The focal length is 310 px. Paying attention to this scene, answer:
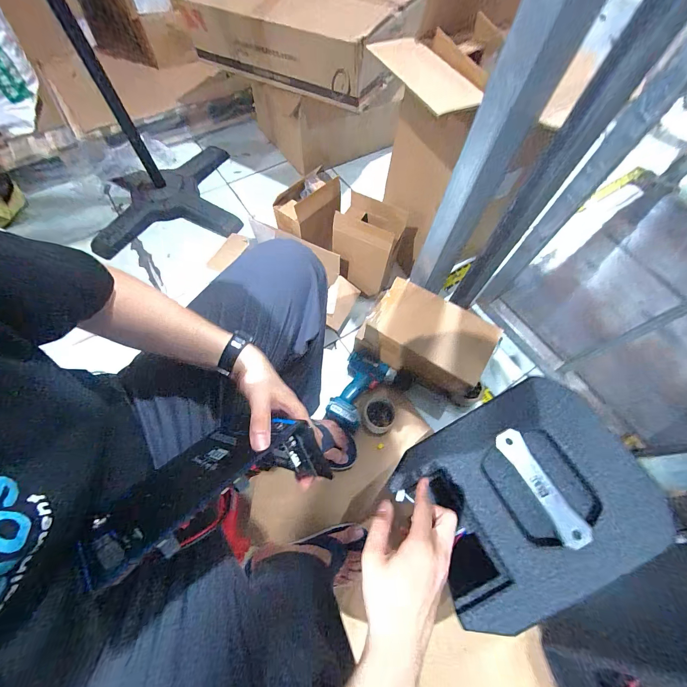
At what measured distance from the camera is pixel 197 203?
3.723 ft

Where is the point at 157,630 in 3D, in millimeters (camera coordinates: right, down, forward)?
(-198, 305, 328)

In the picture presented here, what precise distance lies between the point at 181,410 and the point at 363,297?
68.3cm

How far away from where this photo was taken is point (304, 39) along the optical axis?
832mm

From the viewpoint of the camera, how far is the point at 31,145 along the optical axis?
3.568 ft

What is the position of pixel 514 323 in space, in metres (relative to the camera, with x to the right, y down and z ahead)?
(0.502, -0.058, 0.908)

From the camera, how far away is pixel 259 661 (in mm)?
329

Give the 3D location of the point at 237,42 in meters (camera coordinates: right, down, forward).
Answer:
(-0.325, -0.917, 0.940)

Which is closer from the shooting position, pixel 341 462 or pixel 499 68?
pixel 499 68

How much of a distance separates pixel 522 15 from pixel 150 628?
81.1 cm

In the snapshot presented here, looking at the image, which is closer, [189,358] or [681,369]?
[189,358]

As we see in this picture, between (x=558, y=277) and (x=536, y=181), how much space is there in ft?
1.754

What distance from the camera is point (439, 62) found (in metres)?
0.574

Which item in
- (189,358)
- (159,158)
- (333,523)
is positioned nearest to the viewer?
(189,358)

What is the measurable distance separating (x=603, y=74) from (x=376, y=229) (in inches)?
17.98

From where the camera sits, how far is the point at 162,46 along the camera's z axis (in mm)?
1267

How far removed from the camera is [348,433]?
797mm

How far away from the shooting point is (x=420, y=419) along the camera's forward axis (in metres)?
0.832

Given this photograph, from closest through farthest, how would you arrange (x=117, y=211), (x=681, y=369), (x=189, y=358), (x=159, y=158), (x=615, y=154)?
(x=189, y=358) < (x=615, y=154) < (x=681, y=369) < (x=117, y=211) < (x=159, y=158)

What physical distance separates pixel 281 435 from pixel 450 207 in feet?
1.979

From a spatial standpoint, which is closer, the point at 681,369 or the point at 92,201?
the point at 681,369

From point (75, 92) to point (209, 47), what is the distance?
833 mm

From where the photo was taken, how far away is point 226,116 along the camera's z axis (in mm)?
1310
